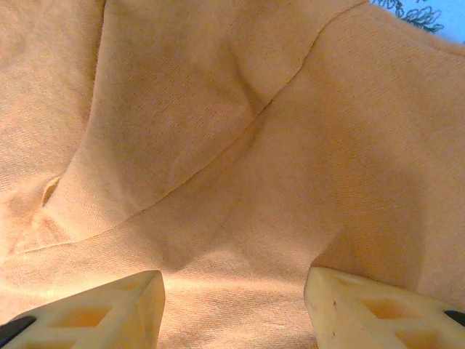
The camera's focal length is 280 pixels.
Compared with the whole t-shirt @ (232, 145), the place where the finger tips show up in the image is lower.
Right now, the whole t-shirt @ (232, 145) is 4.5 centimeters from the gripper tips.
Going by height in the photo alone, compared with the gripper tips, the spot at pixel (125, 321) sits lower.
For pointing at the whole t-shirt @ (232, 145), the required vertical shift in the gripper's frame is up.
